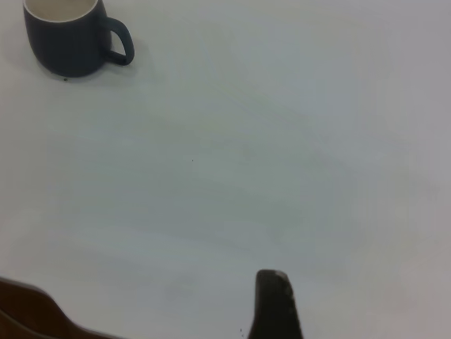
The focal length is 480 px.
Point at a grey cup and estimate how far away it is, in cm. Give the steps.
Pixel: (68, 34)
Edges: (27, 37), (106, 15)
Size in the image = sqrt((106 - 27)^2 + (37 - 15)^2) = 82 px
Physical size: about 9.2 cm
Distance = focal length * physical size / size in the image = 480 * 9.2 / 82 = 53.9 cm
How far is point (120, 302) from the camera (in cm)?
45.1
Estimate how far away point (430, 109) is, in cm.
57.3
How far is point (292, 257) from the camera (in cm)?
47.8
